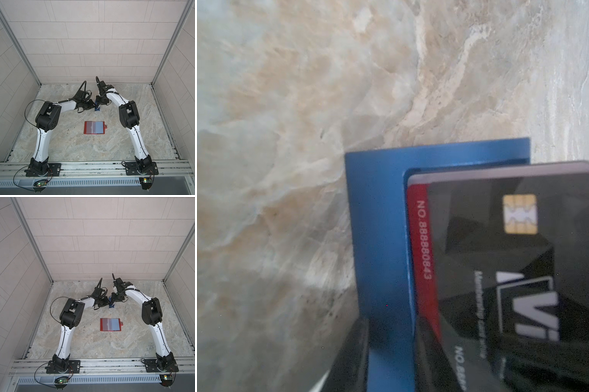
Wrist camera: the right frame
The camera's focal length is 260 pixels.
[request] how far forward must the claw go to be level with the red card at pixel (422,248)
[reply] 0.6 cm.
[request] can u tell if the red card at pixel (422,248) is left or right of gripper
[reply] Right.
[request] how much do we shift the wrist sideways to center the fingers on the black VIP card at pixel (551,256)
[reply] Right: 4.8 cm.
